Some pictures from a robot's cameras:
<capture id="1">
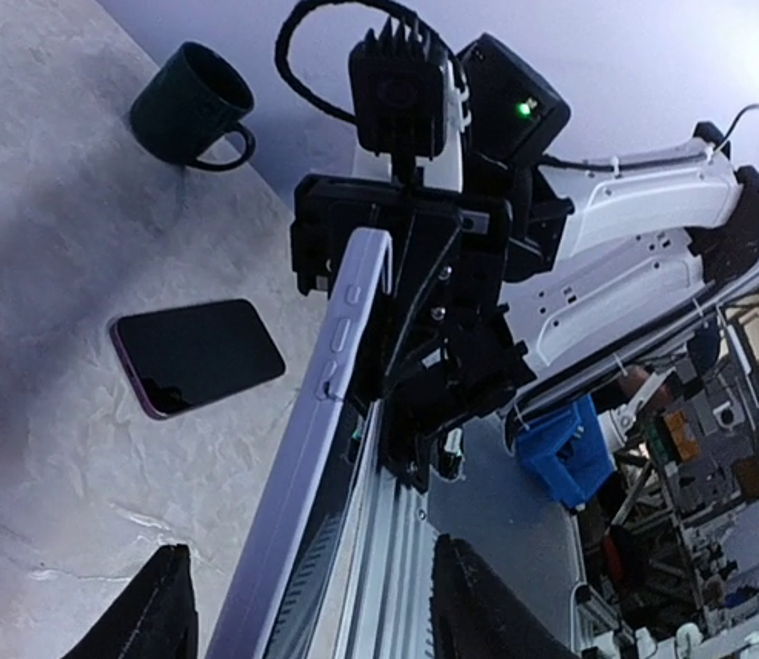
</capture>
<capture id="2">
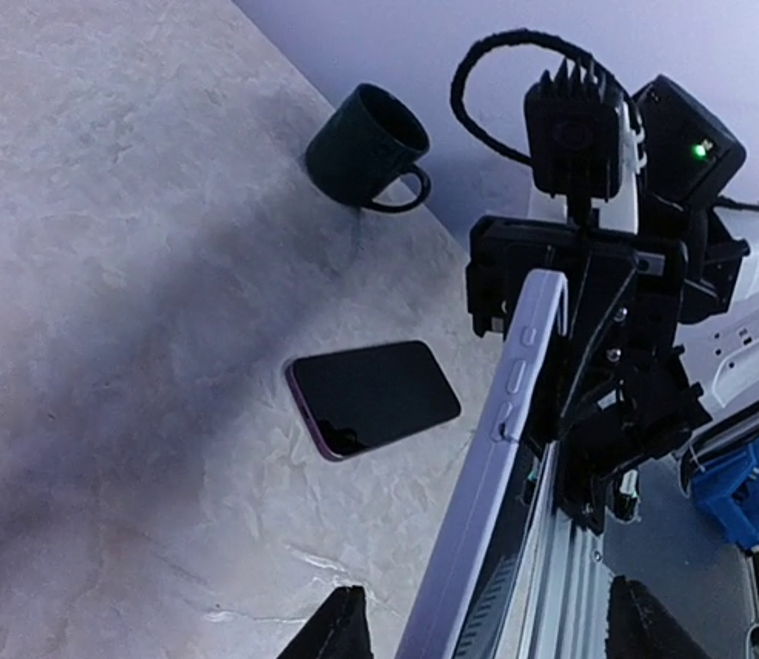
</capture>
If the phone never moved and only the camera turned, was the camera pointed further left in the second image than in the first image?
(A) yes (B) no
A
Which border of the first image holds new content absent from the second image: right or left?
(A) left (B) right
B
